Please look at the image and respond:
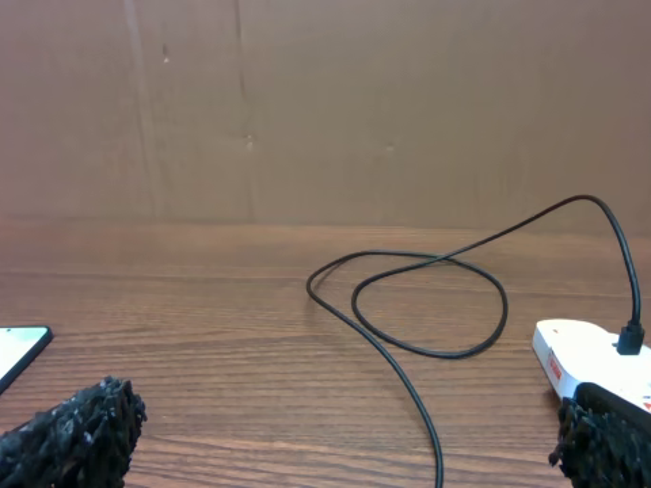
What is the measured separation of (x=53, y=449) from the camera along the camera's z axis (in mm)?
73

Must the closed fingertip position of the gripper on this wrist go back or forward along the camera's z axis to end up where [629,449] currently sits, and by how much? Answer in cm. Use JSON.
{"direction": "back", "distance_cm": 2.3}

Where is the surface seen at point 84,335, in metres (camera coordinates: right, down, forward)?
(-0.221, 0.084, 0.420)

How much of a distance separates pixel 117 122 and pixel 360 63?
0.34 meters

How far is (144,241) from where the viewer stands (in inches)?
23.64

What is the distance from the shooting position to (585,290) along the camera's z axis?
463mm

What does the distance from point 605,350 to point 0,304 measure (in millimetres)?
557

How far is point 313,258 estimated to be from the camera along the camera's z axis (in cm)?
54.4

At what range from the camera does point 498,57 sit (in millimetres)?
523

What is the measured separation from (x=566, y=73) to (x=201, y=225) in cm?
52.4

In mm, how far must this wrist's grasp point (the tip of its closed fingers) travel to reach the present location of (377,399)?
258

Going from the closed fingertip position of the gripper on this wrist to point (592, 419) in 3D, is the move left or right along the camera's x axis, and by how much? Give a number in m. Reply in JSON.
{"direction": "right", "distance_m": 0.046}

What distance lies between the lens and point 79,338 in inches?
16.39

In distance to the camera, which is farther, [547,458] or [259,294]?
[259,294]

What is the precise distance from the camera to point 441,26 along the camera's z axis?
518 millimetres

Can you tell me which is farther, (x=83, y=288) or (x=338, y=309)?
(x=83, y=288)

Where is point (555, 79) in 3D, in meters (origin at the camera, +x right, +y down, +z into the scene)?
(0.286, -0.205, 0.524)

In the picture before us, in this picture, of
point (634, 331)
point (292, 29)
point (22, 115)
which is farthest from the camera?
point (22, 115)

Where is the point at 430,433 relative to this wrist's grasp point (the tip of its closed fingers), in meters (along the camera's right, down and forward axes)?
(0.067, 0.097, 0.206)

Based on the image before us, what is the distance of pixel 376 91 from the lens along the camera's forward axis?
1.833ft

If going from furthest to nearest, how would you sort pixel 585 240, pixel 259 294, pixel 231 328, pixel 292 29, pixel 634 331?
pixel 585 240
pixel 292 29
pixel 259 294
pixel 231 328
pixel 634 331

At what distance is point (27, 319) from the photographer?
0.45m

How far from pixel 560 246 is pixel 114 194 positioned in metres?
0.63

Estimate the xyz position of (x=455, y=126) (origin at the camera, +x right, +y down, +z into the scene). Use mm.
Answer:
(170, -153, 564)

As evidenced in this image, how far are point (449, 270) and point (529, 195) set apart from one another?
184mm

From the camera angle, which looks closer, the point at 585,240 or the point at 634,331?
the point at 634,331

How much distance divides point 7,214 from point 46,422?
2.500 feet
